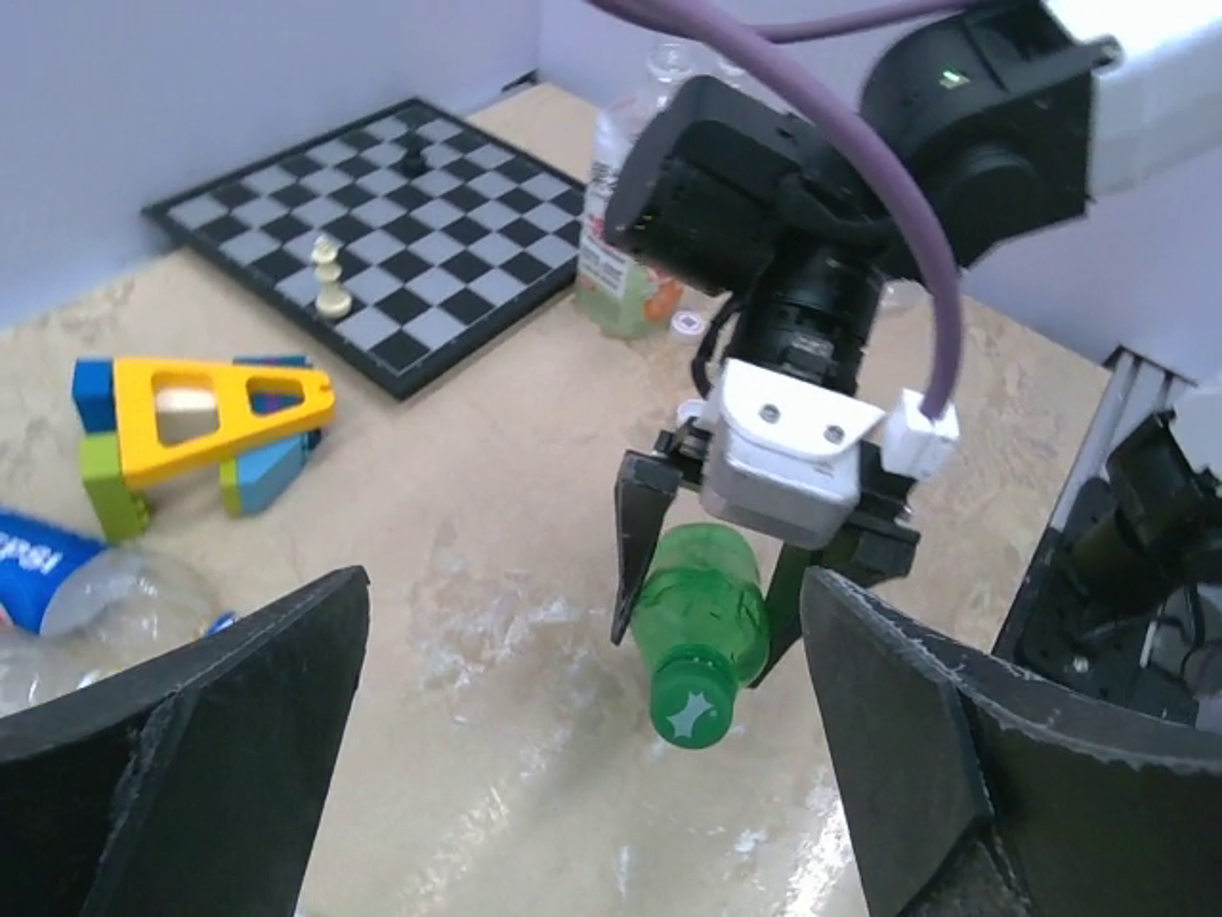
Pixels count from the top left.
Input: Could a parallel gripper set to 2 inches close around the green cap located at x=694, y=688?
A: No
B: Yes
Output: B
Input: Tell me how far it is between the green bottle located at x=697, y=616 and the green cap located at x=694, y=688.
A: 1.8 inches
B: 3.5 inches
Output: A
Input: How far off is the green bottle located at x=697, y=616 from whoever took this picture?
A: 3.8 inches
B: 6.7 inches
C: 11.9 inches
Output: C
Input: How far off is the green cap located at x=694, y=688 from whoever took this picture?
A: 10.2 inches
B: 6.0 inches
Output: A
